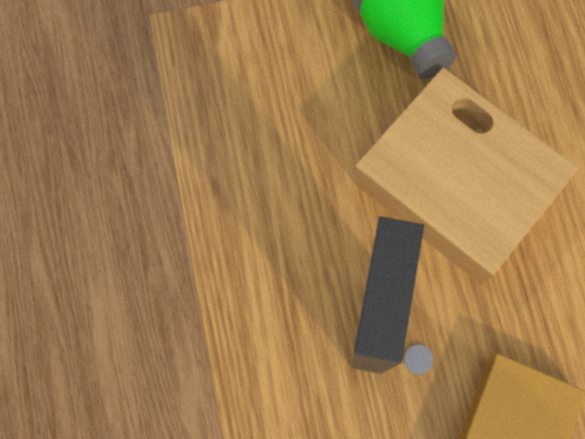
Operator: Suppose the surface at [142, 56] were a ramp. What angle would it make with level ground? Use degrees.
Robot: 0 degrees
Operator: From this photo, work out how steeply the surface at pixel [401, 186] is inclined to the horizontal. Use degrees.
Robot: 0 degrees
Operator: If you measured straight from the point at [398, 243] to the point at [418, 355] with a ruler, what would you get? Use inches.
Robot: 6.7 inches
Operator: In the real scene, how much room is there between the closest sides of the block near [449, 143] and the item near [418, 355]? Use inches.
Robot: 2.3 inches
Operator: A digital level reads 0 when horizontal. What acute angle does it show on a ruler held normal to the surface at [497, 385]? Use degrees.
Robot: 90 degrees
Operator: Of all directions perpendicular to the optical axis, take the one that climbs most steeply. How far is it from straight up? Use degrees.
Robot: 73 degrees
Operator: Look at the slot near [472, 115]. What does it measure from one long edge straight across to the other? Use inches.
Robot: 0.7 inches
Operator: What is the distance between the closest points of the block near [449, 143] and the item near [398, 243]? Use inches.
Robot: 1.6 inches
